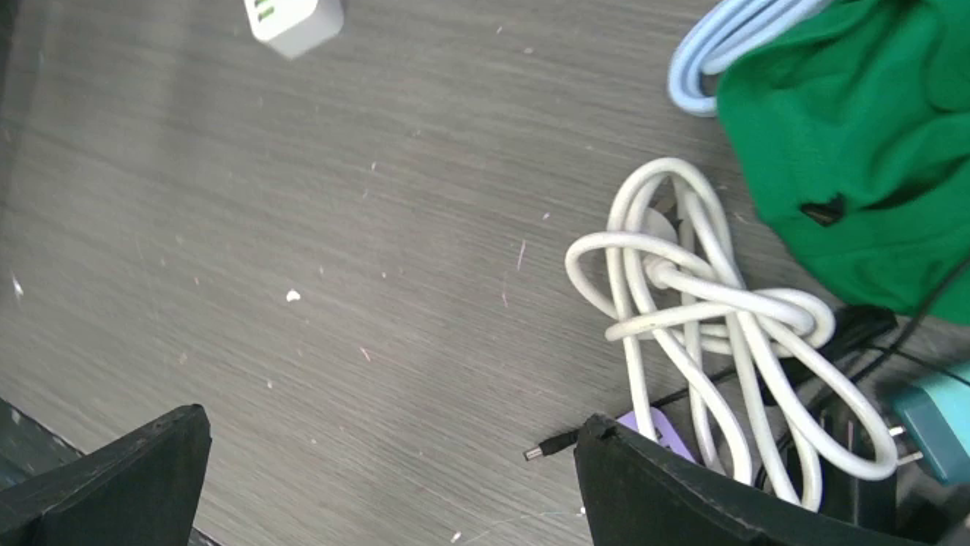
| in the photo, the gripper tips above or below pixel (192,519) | above |
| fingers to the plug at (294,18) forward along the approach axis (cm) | 30.6 |
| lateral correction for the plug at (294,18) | left |
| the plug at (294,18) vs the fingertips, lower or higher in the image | higher |
